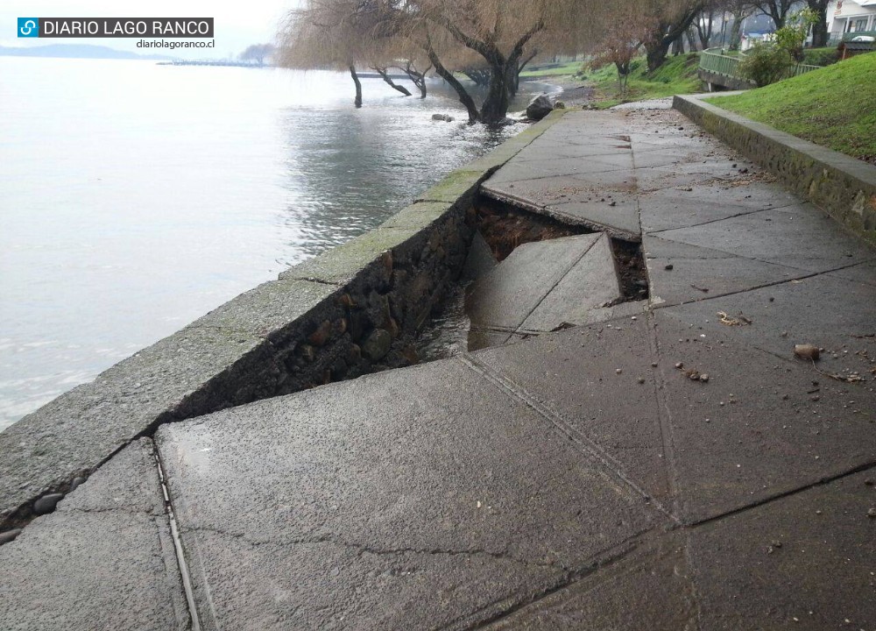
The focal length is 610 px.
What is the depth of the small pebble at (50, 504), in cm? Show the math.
Edge pixels: (33, 506), (63, 496)
Real span ≈ 8.4 cm
Span in pixels = sqrt((63 - 33)^2 + (506 - 496)^2) = 32 px
Distance = focal length * real span / span in pixels = 610 * 8.4 / 32 = 160.1 cm
